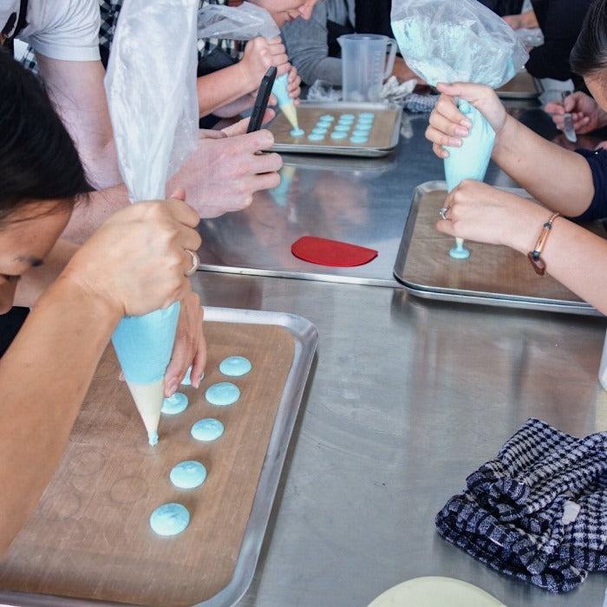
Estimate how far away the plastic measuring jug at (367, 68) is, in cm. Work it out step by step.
Endpoints: (367, 34), (367, 102)
True size: about 18.0 cm
Size in pixels = 102 - 34 = 68 px
Focal length: about 730 px
Depth = focal length * true size / size in pixels = 730 * 18.0 / 68 = 193.2 cm
